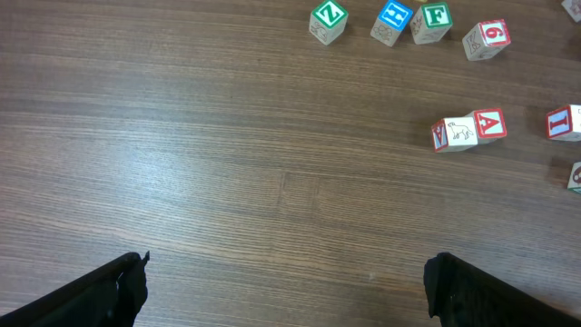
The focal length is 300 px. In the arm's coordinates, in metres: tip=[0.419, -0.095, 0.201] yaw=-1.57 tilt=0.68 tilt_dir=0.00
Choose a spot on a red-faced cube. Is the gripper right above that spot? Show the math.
Red-faced cube: at (564, 118)
Where the gripper would land: (289, 242)
Offset right in the image ≈ 0.281 m
Offset up in the image ≈ 0.126 m
Image right, in the arm's axes = (cos(yaw), sin(yaw)) = (cos(-1.57), sin(-1.57)) = (0.001, -1.000)
Image up, in the arm's axes = (-sin(yaw), cos(yaw)) = (1.000, 0.001)
Move = offset right · image right + offset up · image up = 0.281 · (0.001, -1.000) + 0.126 · (1.000, 0.001) = (0.126, -0.281) m
Target = tip + move = (0.419, -0.095) + (0.126, -0.281) = (0.545, -0.376) m
Length of the move = √(0.126² + (-0.281)²) = 0.308 m
Lined up (within 0.02 m)? 0.308 ≥ 0.02, so no
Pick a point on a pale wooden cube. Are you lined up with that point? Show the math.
Pale wooden cube: at (455, 137)
Where the gripper would land: (289, 242)
Offset right in the image ≈ 0.162 m
Offset up in the image ≈ 0.103 m
Image right, in the arm's axes = (cos(yaw), sin(yaw)) = (cos(-1.57), sin(-1.57)) = (0.001, -1.000)
Image up, in the arm's axes = (-sin(yaw), cos(yaw)) = (1.000, 0.001)
Move = offset right · image right + offset up · image up = 0.162 · (0.001, -1.000) + 0.103 · (1.000, 0.001) = (0.103, -0.162) m
Target = tip + move = (0.419, -0.095) + (0.103, -0.162) = (0.522, -0.257) m
Length of the move = √(0.103² + (-0.162)²) = 0.192 m
Lined up (within 0.02 m)? 0.192 ≥ 0.02, so no
